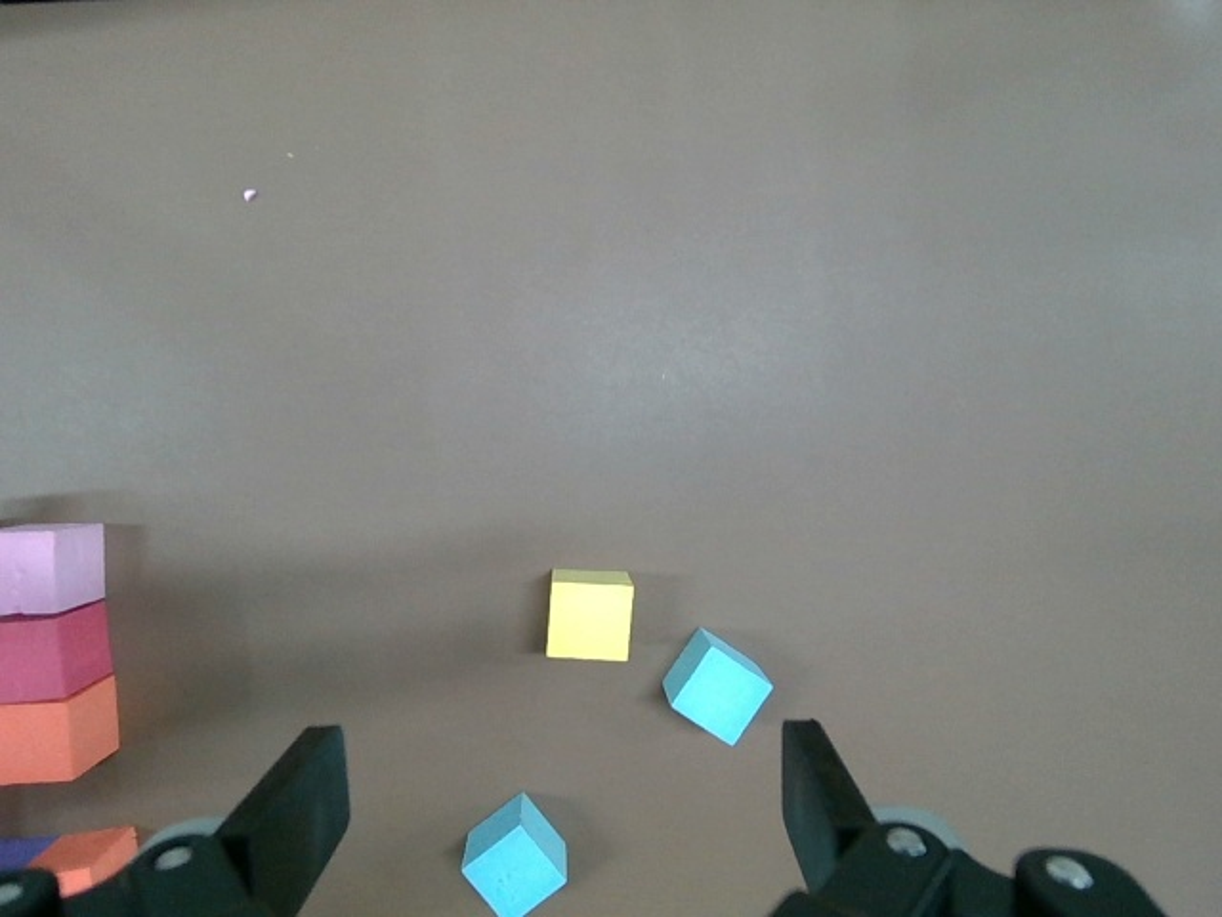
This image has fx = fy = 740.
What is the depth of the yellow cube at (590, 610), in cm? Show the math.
Real size ≈ 6.6 cm
Edge pixels: (587, 657), (593, 571)
Size in pixels = √((593 − 587)² + (657 − 571)²) = 86 px
Distance = focal length × real size / size in pixels = 740 × 6.6 / 86 = 56.8 cm
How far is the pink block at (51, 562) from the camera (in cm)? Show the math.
Real size ≈ 6.4 cm
Edge pixels: (50, 526), (53, 614)
Size in pixels = √((53 − 50)² + (614 − 526)²) = 88 px
Distance = focal length × real size / size in pixels = 740 × 6.4 / 88 = 53.8 cm
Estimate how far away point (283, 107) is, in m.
0.592
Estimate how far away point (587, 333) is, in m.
0.617
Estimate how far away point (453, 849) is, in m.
0.630
